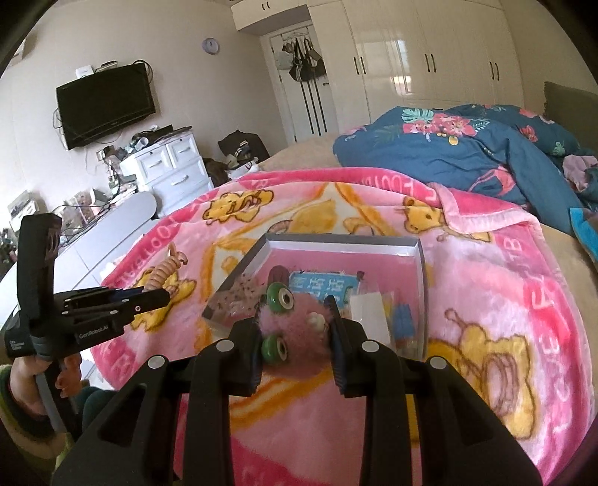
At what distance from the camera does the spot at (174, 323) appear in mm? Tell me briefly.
Looks like 347 mm.
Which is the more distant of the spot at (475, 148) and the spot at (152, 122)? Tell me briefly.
Looks like the spot at (152, 122).
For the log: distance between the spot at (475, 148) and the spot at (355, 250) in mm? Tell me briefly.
Close to 431 mm.
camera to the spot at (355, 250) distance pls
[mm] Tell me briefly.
Somewhere near 412 mm.
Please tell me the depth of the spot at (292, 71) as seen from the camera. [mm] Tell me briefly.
About 2604 mm.
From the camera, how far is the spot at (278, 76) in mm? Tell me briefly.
I'd estimate 2736 mm.
